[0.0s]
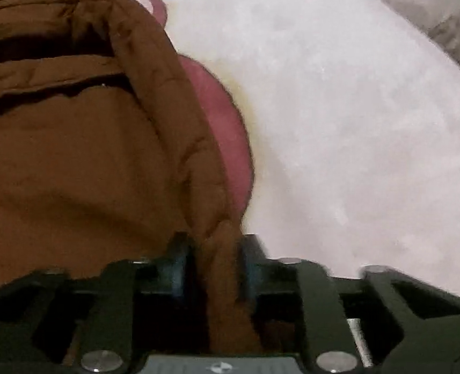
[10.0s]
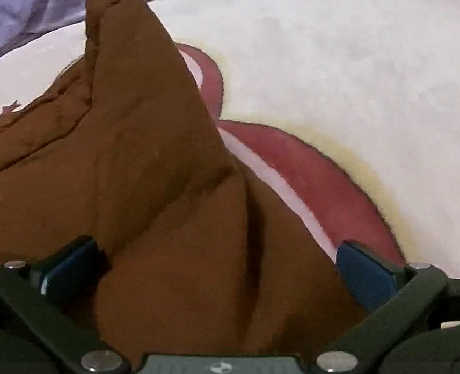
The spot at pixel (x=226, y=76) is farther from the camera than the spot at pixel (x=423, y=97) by 0.063 m.
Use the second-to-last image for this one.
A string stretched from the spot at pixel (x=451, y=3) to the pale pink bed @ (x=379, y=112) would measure 0.396 m.
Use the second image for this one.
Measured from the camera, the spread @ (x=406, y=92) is 0.234 m away.
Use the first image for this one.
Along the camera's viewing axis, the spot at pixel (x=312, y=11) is 0.376 m out.
